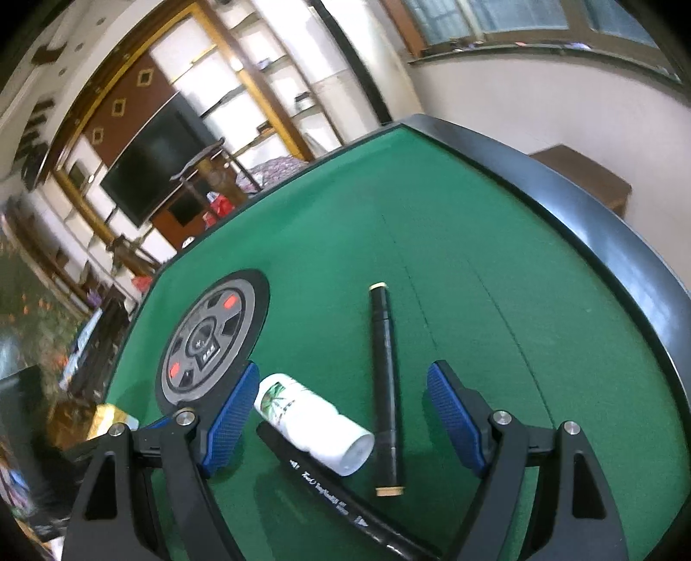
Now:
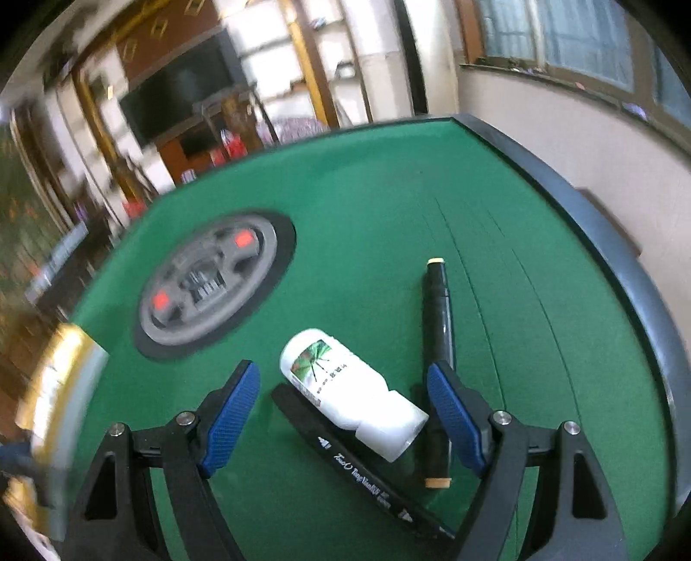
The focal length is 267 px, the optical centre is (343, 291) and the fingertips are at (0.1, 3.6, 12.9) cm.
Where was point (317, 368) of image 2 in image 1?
[275, 406]
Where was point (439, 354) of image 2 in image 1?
[383, 375]
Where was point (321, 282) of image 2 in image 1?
[292, 329]
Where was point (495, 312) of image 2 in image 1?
[442, 320]
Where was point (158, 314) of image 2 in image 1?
[174, 381]
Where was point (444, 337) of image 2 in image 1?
[385, 358]
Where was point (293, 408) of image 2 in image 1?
[271, 438]
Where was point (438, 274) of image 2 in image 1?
[378, 299]
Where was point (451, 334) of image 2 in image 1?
[391, 353]
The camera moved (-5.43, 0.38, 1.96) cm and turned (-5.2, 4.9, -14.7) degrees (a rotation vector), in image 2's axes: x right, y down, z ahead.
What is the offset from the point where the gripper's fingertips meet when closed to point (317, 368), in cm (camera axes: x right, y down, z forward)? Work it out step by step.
Same point in image 1: (275, 406)
Lens distortion: too large to triangulate
Depth ~ 12.6 cm
Right of the camera ~ -1.3 cm
Down from the camera ~ 3.8 cm
Offset = (right, down, depth) - fingertips = (-1.3, 3.8, 12.6) - (0.1, 3.6, 12.9) = (-1.4, 0.2, -0.3) cm
Would closing now pinch that exact spot? yes
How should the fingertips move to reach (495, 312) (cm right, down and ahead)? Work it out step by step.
Same point in image 1: (442, 320)
Lens distortion: too large to triangulate
Depth ~ 15.5 cm
Right of the camera ~ 10.0 cm
Down from the camera ~ 1.4 cm
Offset = (right, down, depth) - fingertips = (10.0, 1.4, 15.5) - (0.1, 3.6, 12.9) = (9.9, -2.2, 2.6) cm
Would closing now pinch that exact spot? no
